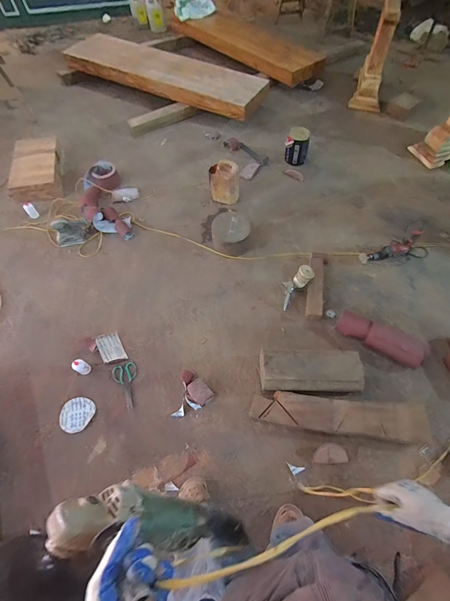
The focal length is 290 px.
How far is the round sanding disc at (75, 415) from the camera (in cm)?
132.2
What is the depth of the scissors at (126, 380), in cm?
140.0
